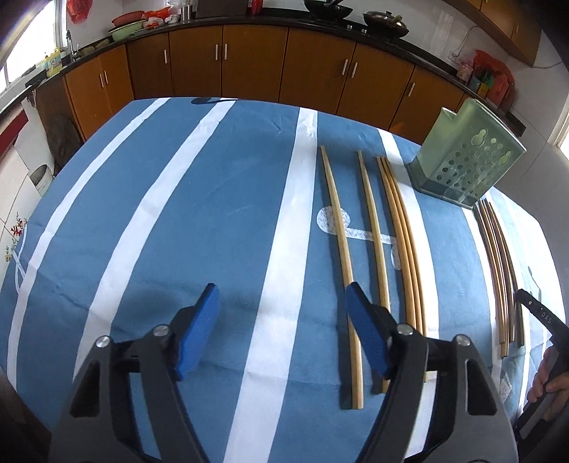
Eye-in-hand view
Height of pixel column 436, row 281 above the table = 0.000 metres
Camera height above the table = 0.147 metres
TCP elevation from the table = 0.019 metres
